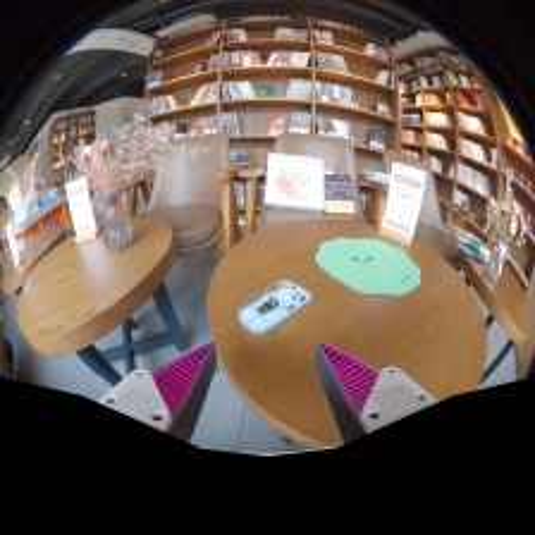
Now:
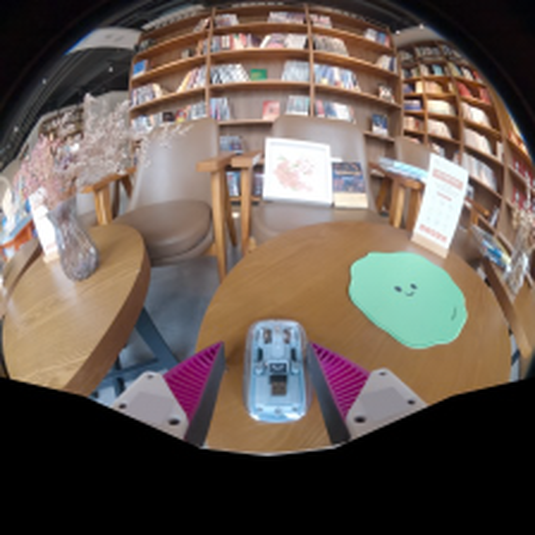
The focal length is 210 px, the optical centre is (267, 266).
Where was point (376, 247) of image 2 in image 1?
[344, 234]
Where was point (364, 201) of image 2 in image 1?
[351, 208]
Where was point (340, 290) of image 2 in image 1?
[309, 256]
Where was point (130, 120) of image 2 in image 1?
[147, 129]
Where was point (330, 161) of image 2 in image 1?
[323, 173]
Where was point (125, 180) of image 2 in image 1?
[142, 184]
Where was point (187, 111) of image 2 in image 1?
[199, 123]
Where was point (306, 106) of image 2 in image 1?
[308, 122]
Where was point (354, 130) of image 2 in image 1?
[346, 145]
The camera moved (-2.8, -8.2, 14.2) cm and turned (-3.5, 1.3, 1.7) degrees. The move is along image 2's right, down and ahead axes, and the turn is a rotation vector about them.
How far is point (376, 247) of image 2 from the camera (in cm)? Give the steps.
Match in image 1: (344, 234)
Lens distortion: too large to triangulate
Depth ≈ 37.6 cm
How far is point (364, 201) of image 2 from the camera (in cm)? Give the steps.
Match in image 1: (351, 208)
Lens distortion: too large to triangulate
Depth ≈ 81.0 cm
